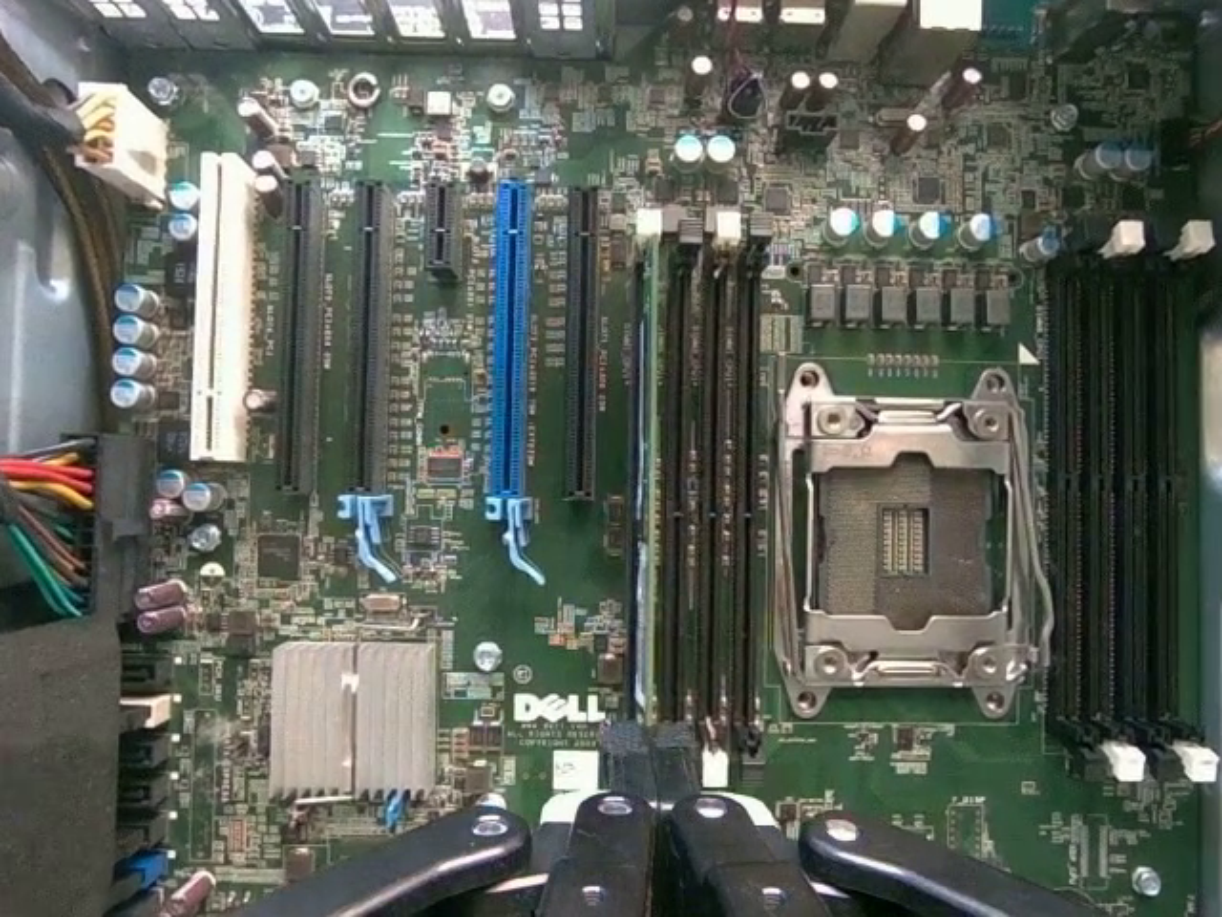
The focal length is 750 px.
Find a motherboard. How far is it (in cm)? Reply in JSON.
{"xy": [673, 383], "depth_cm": 22.4}
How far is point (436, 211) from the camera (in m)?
0.217
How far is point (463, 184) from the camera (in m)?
0.227
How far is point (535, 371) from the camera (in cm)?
22.5
